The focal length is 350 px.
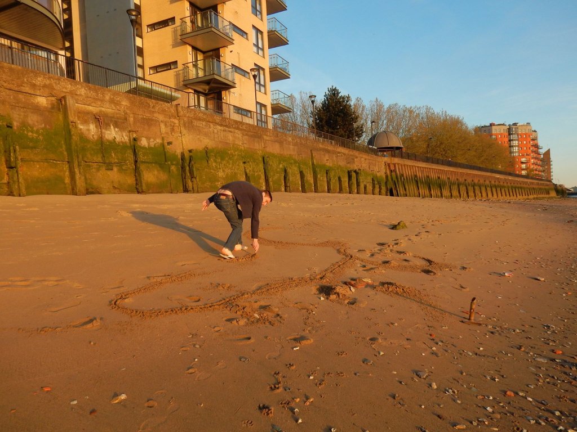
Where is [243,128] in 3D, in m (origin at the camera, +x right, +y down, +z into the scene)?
(-2.26, -4.43, 17.78)

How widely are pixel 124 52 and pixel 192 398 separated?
28.1 m

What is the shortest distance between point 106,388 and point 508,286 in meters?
5.42

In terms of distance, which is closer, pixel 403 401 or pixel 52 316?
pixel 403 401

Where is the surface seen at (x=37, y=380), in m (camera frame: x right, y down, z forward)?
(-1.72, 1.13, 2.42)

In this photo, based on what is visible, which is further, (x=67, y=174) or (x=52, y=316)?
(x=67, y=174)

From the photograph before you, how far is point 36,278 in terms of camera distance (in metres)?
4.32

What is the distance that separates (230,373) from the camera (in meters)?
2.66

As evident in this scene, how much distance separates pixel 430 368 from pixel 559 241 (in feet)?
29.1

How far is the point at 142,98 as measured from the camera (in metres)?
13.2

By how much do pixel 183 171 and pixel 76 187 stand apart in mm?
4263

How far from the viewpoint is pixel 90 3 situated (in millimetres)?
26328

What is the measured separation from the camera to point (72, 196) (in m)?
10.7

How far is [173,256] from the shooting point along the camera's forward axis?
18.8 ft

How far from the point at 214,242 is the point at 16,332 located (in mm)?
3950

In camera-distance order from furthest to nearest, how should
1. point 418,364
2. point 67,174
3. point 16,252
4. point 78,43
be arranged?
point 78,43 > point 67,174 > point 16,252 > point 418,364

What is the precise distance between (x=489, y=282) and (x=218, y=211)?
689 cm

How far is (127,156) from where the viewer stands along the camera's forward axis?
41.3 ft

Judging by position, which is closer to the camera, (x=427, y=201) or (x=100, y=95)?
(x=100, y=95)

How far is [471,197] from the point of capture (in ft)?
147

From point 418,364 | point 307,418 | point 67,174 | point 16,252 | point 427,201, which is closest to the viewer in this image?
point 307,418

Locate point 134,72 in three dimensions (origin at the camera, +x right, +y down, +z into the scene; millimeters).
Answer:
(-10317, -9638, 23562)

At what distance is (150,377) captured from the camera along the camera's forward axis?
2566 mm
